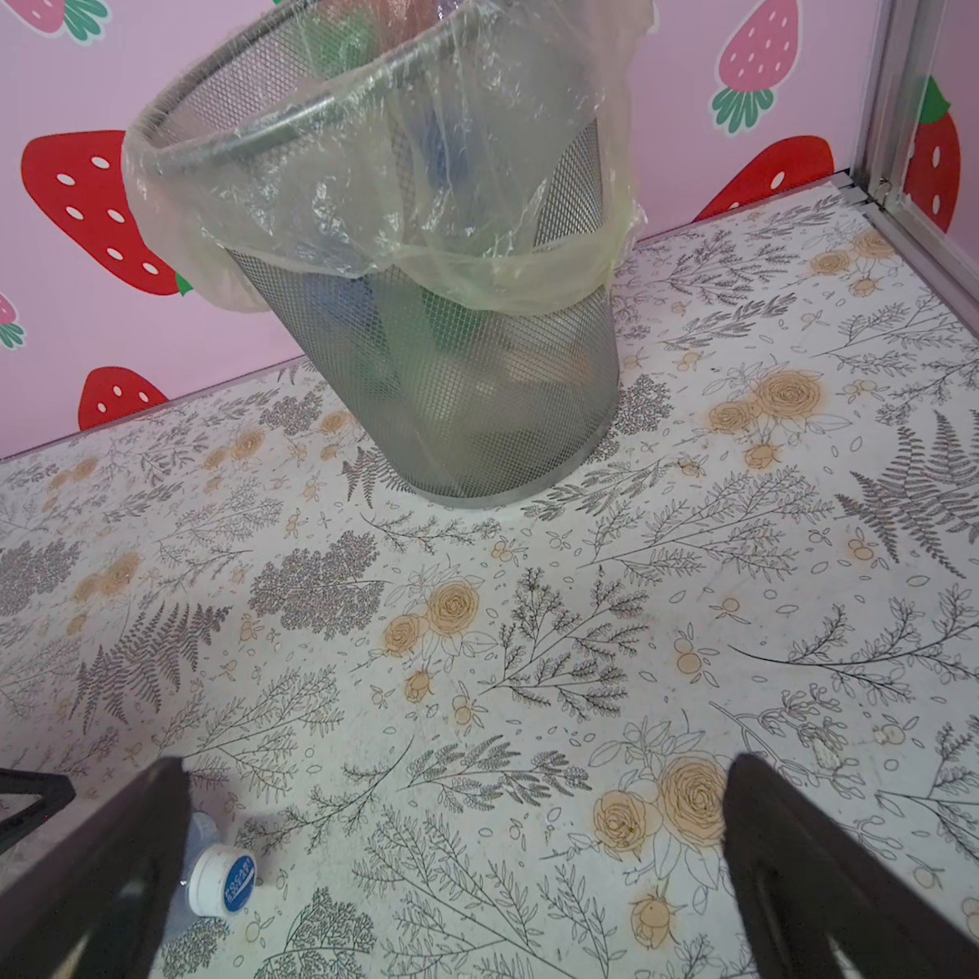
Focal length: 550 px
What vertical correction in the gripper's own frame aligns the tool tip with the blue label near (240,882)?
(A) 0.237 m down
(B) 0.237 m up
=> (A) 0.237 m down
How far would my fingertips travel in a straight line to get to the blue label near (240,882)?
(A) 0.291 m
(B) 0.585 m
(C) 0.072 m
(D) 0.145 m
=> (A) 0.291 m
